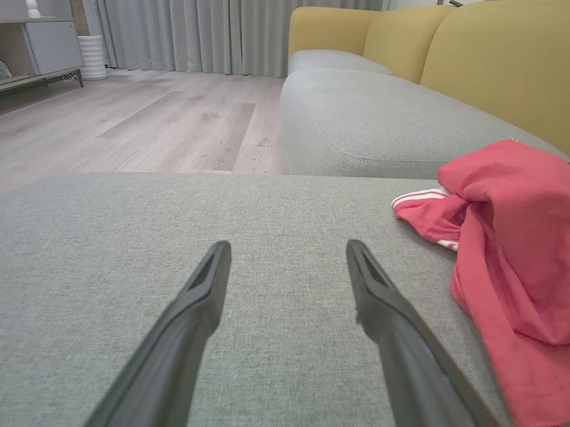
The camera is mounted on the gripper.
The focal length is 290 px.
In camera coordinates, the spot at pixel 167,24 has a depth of 300.6 cm.
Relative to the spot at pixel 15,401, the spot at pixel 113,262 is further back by 7.9 cm.
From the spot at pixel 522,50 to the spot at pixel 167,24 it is 324.5 cm.
